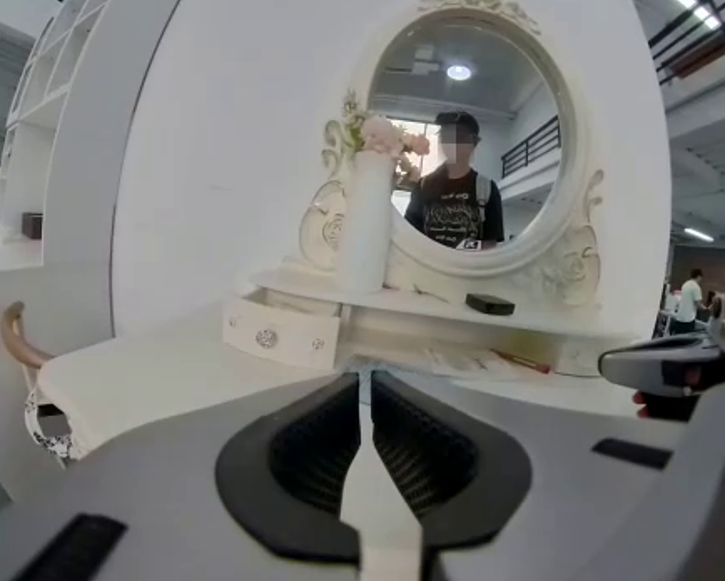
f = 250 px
point (568, 169) camera range: 0.404m
point (211, 331) or point (420, 286) in front: point (211, 331)
point (558, 59) depth estimate: 0.337m
